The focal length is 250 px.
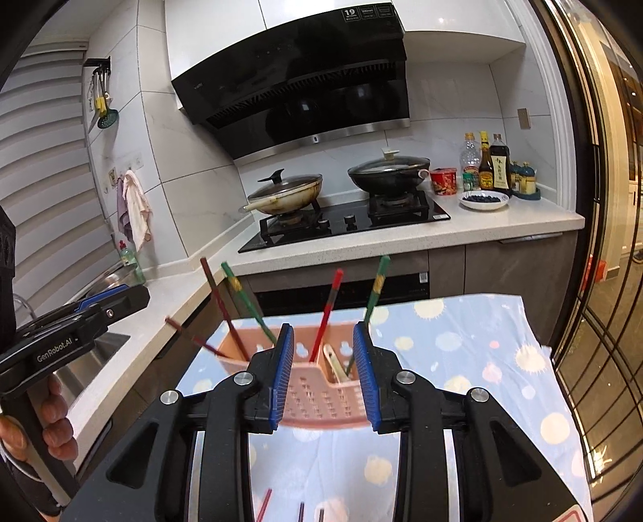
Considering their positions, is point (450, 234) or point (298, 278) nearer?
point (450, 234)

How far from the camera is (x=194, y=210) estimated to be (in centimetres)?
88.7

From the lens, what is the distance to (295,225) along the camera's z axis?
0.99 meters

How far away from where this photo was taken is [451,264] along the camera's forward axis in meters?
0.68

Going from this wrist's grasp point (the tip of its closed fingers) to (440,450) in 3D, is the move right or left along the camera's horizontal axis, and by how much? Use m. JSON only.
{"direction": "right", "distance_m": 0.030}

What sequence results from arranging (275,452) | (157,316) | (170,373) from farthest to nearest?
(157,316), (170,373), (275,452)

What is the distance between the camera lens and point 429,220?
0.73 meters

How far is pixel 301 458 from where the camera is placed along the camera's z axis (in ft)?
0.85

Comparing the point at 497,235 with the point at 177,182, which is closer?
the point at 497,235

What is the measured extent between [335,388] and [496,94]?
144.2 centimetres

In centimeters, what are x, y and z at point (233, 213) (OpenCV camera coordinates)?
(-44.8, -28.3, 116.7)

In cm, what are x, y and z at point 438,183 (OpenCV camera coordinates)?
(50.6, -37.9, 96.3)

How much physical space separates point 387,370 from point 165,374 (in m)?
0.66

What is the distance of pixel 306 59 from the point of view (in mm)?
635

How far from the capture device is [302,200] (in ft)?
3.02

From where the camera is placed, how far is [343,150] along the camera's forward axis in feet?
3.62

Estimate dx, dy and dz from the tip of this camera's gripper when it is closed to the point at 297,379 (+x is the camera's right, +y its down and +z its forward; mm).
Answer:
(-29, 81, 120)

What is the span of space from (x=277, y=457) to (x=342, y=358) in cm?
17.2

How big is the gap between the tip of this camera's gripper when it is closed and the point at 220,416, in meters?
0.08

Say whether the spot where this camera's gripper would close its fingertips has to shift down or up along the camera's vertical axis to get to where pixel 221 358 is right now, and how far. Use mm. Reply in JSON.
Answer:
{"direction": "down", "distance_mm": 69}

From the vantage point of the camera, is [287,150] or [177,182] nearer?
[177,182]

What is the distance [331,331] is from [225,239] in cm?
92.7

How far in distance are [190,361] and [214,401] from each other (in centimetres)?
69.2

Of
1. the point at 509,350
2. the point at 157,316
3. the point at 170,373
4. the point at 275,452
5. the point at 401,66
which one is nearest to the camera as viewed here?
the point at 275,452

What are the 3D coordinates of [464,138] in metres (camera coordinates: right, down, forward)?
(0.695, -0.646, 0.955)

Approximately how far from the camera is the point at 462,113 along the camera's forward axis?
896mm

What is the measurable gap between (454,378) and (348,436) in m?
0.18
